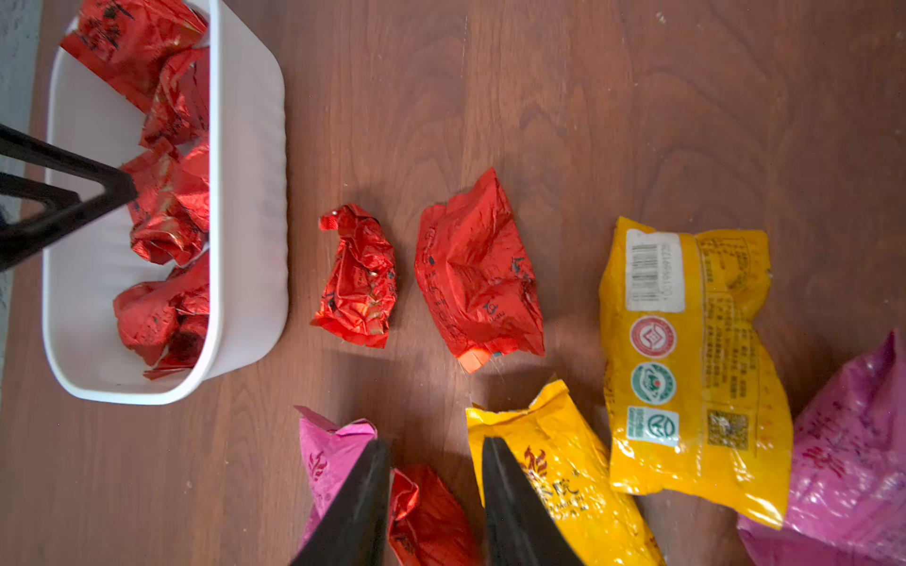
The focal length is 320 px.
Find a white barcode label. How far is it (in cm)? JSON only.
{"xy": [656, 286], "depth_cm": 15.7}
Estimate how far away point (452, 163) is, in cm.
23.8
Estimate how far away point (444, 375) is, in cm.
22.2
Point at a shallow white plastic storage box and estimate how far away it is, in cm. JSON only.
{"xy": [92, 266], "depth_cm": 25.6}
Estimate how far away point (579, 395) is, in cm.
19.2
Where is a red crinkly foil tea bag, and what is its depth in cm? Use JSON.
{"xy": [473, 266], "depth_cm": 19.7}
